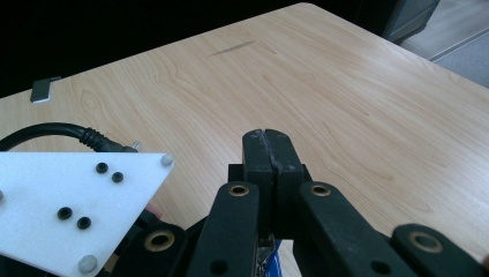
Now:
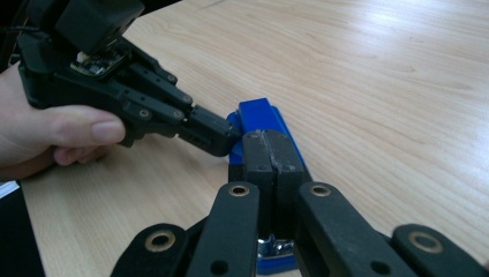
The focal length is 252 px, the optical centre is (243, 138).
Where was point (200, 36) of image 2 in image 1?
[208, 98]
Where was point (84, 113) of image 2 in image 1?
out of view
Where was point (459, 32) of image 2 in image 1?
[485, 160]
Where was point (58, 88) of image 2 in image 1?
out of view
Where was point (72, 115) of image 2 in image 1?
out of view
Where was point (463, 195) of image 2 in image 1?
out of view
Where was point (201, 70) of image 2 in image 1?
[202, 156]
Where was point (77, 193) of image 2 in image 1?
out of view
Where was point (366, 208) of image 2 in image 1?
out of view
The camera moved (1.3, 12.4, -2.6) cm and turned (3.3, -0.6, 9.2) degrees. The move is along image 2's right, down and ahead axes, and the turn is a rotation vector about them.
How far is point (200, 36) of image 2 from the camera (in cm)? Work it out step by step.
In image 1: (208, 98)
Lens distortion: small
With the camera's turn undone = (208, 98) rotated by (-3.3, 0.6, -9.2) degrees = (206, 119)
Disparity in y = 119 − 36 = 83 px
Pixels from centre = 119 − 138 = -19 px
Depth = (focal length × move down − pixels from centre × move ahead) ÷ disparity = (252 × 12.4 − (-19) × (-2.6)) ÷ 83 = (3124.8 − 49.4) ÷ 83 = 3075.4 ÷ 83 = 37.1 cm
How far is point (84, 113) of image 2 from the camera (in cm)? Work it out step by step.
In image 1: out of view, so can't triangulate
Estimated depth ≈ 14.2 cm
